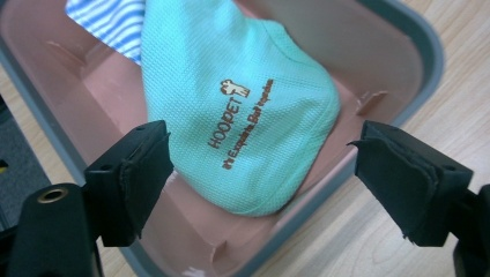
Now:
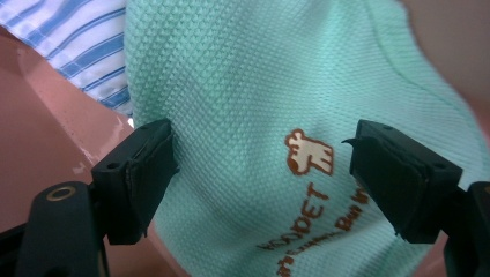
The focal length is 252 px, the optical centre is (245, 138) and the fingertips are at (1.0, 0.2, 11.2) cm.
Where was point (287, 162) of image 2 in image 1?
[220, 89]
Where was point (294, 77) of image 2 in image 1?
[229, 59]
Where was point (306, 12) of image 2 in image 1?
[231, 28]
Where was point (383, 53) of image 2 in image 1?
[278, 48]
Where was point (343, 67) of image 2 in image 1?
[256, 55]
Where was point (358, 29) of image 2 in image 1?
[261, 37]
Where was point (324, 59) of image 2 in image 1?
[245, 52]
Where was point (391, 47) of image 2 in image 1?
[281, 45]
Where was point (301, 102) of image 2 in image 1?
[231, 68]
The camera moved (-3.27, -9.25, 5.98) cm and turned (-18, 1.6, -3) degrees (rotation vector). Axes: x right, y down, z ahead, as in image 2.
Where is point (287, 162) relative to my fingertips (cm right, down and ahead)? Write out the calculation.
In image 1: (220, 89)
Lens distortion: small
With the camera's turn undone = (220, 89) rotated by (18, -1.6, 3) degrees = (214, -4)
Disparity in y = -4 − 162 = -166 px
Pixels from centre = -4 − 138 = -142 px
Depth = (focal length × move down − pixels from centre × move ahead) ÷ disparity = (252 × (-9.25) − (-142) × 5.98) ÷ (-166) = (-2331 − (-849.16)) ÷ (-166) = -1481.84 ÷ (-166) = 8.9 cm
Right of the camera = (x − centre x) × depth ÷ focal length = (287 − 245) × 8.9 ÷ 252 = 1.5 cm
Down from the camera = (y − centre y) × depth ÷ focal length = (162 − 138) × 8.9 ÷ 252 = 0.8 cm
Offset = (right, down, depth) − fingertips = (1.5, 0.8, 8.9) − (1.0, 0.2, 11.2) = (0.5, 0.6, -2.3) cm
Would closing now pinch that exact spot? yes
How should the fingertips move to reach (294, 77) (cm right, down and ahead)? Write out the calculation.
In image 1: (229, 59)
Lens distortion: small
With the camera's turn undone = (229, 59) rotated by (18, -1.6, 3) degrees = (226, -43)
Disparity in y = -43 − 77 = -120 px
Pixels from centre = -43 − 138 = -181 px
Depth = (focal length × move down − pixels from centre × move ahead) ÷ disparity = (252 × (-9.25) − (-181) × 5.98) ÷ (-120) = (-2331 − (-1082.38)) ÷ (-120) = -1248.62 ÷ (-120) = 10.4 cm
Right of the camera = (x − centre x) × depth ÷ focal length = (294 − 245) × 10.4 ÷ 252 = 2.0 cm
Down from the camera = (y − centre y) × depth ÷ focal length = (77 − 138) × 10.4 ÷ 252 = -2.5 cm
Offset = (right, down, depth) − fingertips = (2.0, -2.5, 10.4) − (1.0, 0.2, 11.2) = (1.0, -2.7, -0.8) cm
Would closing now pinch that exact spot? no
